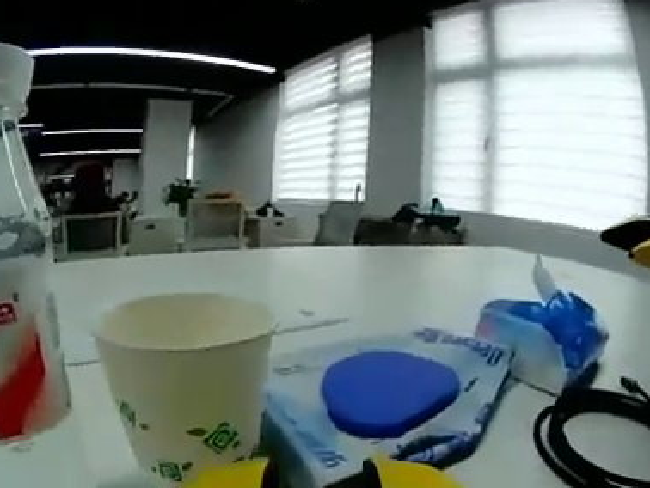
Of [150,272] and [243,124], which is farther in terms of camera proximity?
[243,124]

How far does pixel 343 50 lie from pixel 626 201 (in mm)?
3361

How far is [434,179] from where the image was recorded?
110.16 inches

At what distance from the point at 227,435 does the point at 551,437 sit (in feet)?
0.61

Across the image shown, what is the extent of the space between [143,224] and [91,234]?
0.54 metres

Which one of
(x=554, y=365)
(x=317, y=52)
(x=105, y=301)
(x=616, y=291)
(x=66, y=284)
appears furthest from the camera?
(x=317, y=52)

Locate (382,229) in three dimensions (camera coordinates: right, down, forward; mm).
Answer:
(408, -107, 2576)

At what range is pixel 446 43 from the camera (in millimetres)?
2611

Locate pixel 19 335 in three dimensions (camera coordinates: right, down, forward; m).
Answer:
(-0.081, 0.021, 0.069)

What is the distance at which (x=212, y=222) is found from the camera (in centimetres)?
298.3

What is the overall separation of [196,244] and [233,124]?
3395 mm

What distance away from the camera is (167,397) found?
4.02 inches

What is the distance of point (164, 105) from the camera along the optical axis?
5.28 m

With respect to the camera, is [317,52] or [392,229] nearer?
[392,229]

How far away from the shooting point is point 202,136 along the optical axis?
6.07 m

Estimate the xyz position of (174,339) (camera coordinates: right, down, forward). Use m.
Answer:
(-0.067, 0.041, 0.147)

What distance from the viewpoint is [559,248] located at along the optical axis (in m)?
1.91

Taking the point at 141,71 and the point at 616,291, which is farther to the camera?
the point at 141,71

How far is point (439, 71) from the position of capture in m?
2.69

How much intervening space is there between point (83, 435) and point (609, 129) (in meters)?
2.47

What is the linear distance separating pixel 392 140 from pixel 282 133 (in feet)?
7.30

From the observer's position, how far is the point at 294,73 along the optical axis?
4698mm

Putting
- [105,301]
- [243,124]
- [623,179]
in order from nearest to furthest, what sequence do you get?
[105,301]
[623,179]
[243,124]
